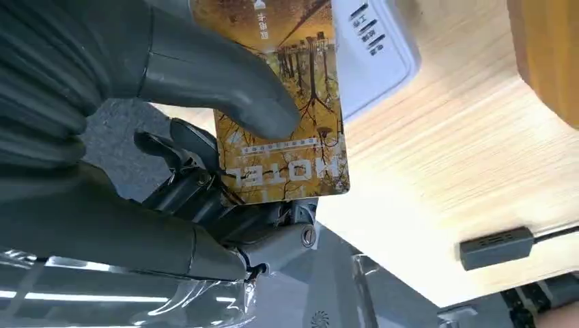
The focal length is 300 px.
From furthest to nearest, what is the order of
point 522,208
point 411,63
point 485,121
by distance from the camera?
point 522,208
point 485,121
point 411,63

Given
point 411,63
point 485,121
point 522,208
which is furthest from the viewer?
point 522,208

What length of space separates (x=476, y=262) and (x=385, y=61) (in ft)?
1.087

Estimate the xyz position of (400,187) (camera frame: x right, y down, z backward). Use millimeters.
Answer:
(109, 21, -290)

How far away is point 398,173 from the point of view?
27.4cm

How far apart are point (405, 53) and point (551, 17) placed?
0.069 meters

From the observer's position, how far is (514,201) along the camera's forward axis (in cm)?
32.2

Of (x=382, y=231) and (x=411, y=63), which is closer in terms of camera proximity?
(x=411, y=63)

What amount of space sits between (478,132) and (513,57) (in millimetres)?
65

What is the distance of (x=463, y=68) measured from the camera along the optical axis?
0.201 m

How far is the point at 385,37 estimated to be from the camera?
163 mm

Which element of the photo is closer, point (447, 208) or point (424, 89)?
point (424, 89)

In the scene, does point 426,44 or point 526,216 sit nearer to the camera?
point 426,44

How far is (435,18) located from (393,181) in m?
0.149

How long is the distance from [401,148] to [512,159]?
11.4 cm

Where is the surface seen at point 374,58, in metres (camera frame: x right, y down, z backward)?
(0.049, -0.062, -0.170)

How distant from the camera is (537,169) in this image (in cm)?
28.6

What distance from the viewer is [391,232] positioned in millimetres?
346

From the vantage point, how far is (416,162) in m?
0.266

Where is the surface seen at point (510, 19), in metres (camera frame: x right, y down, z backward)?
(0.135, -0.090, -0.180)

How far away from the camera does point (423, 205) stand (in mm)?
314

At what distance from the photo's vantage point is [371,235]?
0.346 metres

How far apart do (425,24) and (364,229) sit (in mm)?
223
